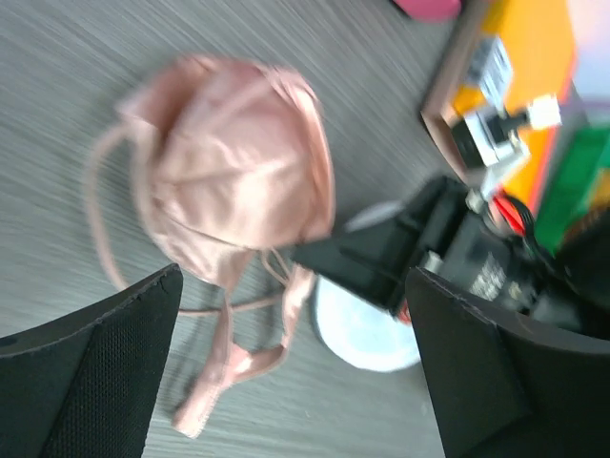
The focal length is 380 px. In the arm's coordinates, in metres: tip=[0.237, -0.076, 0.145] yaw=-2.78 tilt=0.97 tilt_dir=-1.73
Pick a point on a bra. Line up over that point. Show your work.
Bra: at (238, 176)
Where the gripper would land: (205, 250)
Error right in the image ≈ 0.017 m
Error up in the image ≈ 0.044 m
Image right, in the arm's axes = (cos(yaw), sin(yaw)) = (cos(-2.78), sin(-2.78)) = (-0.935, -0.354)
Image up, in the arm's axes = (-sin(yaw), cos(yaw)) = (0.354, -0.935)
Move = error right × image right + error up × image up = 0.017 × (-0.935, -0.354) + 0.044 × (0.354, -0.935) = (0.000, -0.047) m
Target = tip + move = (0.237, -0.076) + (0.000, -0.047) = (0.237, -0.123) m
Length of the move = √(0.000² + (-0.047)²) = 0.047 m
Lined up to begin with (within 0.02 m)? 0.047 ≥ 0.02, so no
